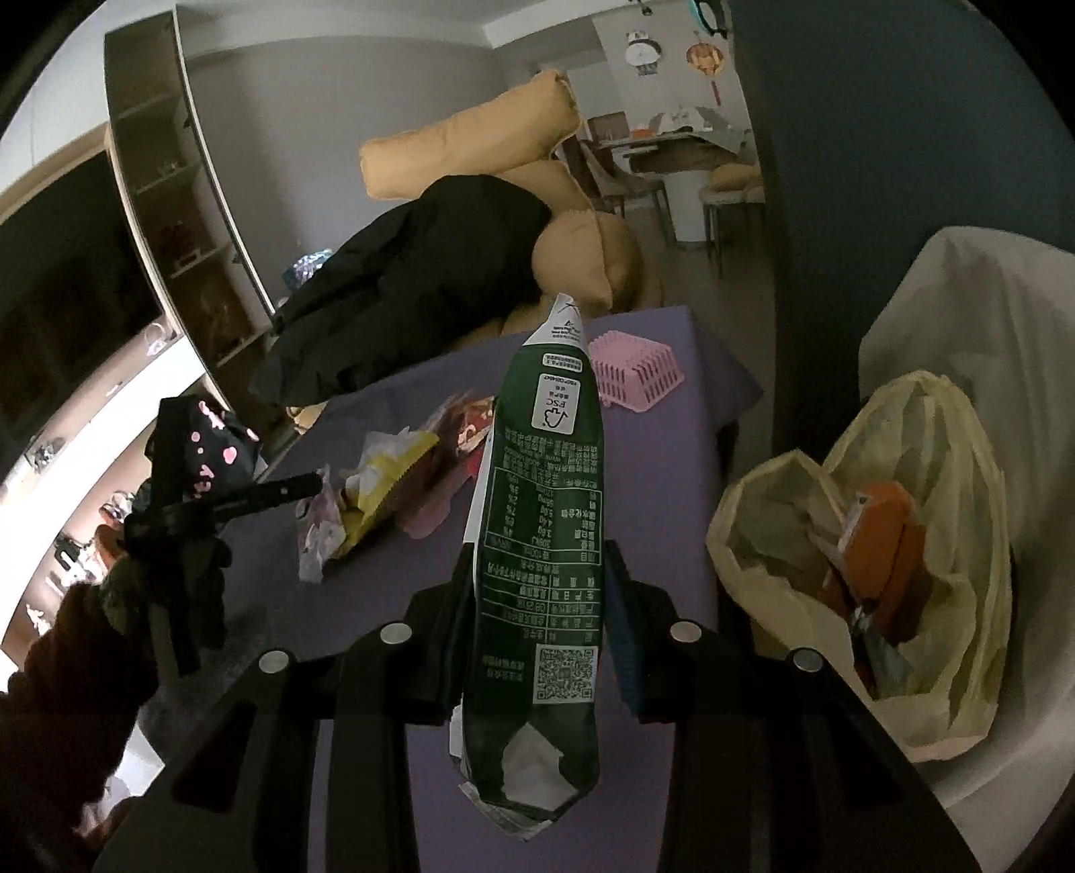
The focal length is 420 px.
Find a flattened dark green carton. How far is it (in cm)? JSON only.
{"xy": [537, 538], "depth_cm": 10.6}
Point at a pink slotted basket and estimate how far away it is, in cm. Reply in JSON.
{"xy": [635, 377], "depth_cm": 29.2}
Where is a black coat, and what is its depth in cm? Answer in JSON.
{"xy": [416, 283], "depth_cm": 64.2}
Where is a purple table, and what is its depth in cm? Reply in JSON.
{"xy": [672, 471], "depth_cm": 24.3}
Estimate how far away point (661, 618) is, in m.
0.081
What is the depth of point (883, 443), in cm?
21.6
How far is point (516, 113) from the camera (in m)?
0.793
